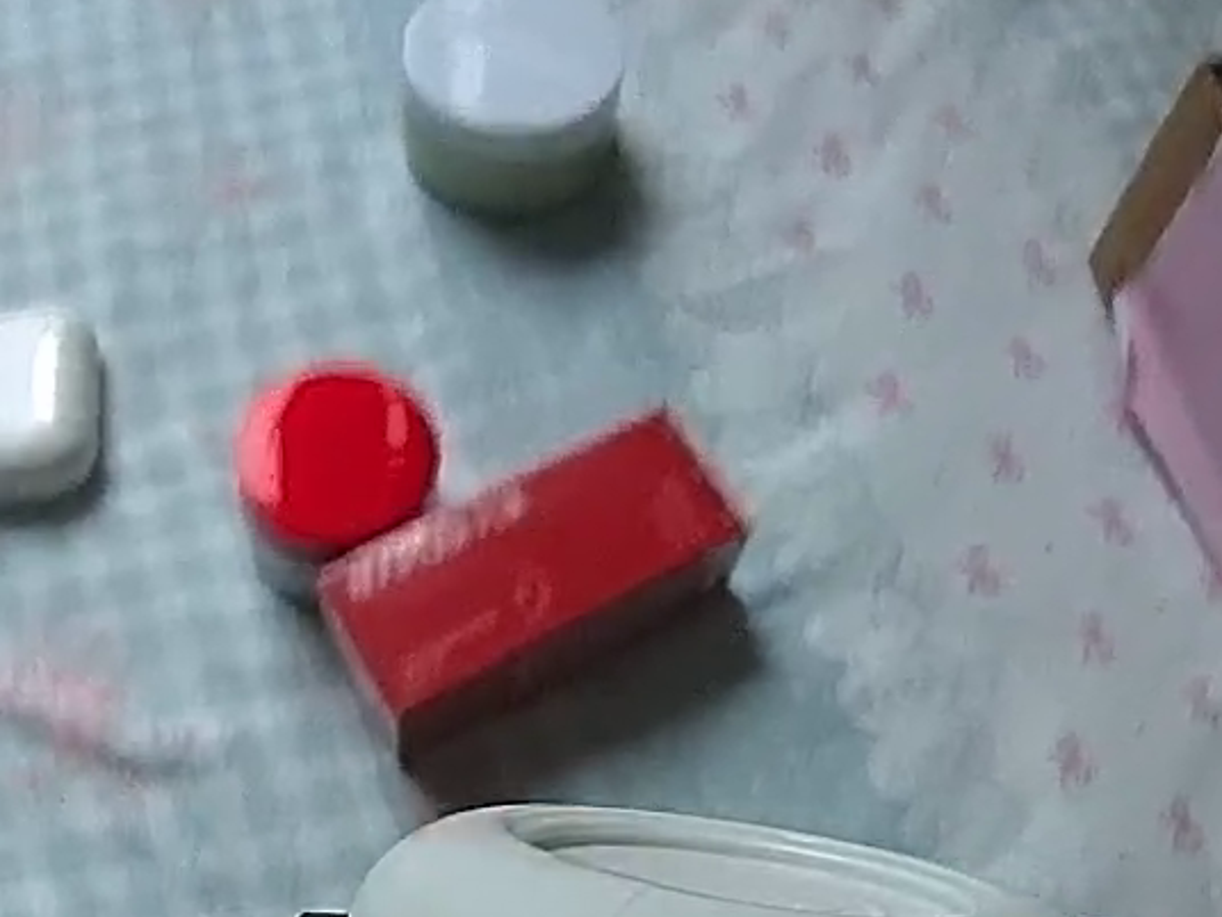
Q1. Jaw opening for the red-lidded jar in m? Digits only.
A1. 0.054

Q2. depth from camera for the red-lidded jar
(in m) Digits only.
A2. 0.347

